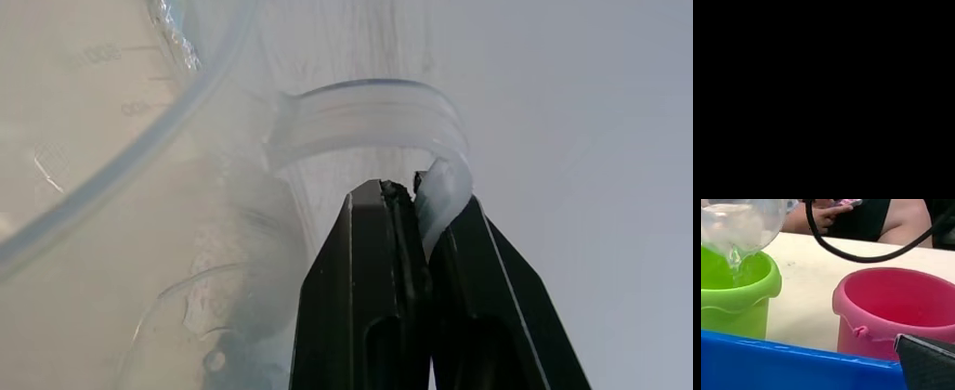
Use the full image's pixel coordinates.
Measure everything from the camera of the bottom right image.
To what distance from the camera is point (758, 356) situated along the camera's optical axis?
0.280 metres

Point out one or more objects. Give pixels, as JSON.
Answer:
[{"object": "green bucket", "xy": [716, 290]}]

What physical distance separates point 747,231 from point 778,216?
3.1cm

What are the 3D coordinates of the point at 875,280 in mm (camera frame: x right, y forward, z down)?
(42, 371, -12)

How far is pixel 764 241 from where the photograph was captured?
14.08 inches

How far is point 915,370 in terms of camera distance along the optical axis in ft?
0.315

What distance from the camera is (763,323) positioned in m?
0.344

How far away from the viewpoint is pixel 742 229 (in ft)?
1.134

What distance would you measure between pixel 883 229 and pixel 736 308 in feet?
2.397

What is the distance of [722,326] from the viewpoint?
323 mm

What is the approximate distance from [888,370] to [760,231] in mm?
172

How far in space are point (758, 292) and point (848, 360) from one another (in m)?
0.097

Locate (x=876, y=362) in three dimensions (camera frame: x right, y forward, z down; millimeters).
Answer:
(32, 272, 47)

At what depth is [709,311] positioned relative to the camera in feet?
1.022

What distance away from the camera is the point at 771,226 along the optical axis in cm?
35.1
